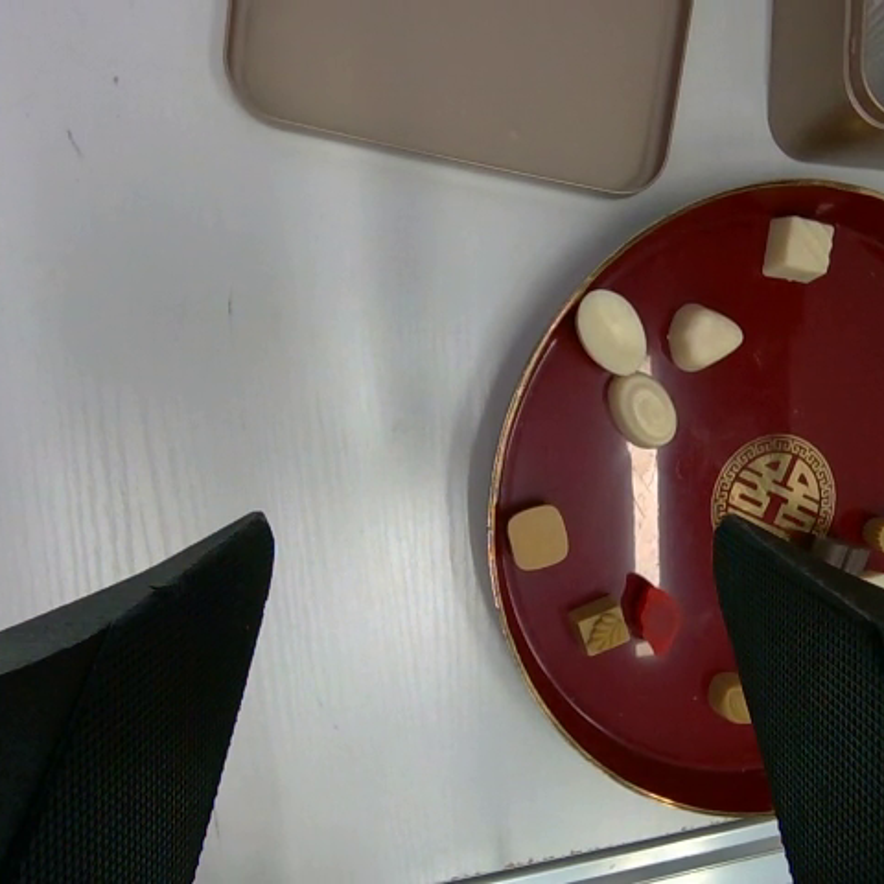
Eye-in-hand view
### Does the red plate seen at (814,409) lie on the left-hand or right-hand side of the gripper? Answer in a sentence.
I'm going with right.

### Give the along-axis distance from the fingertip plane to the red plate. Tell me briefly.
15.9 cm along the approach axis.

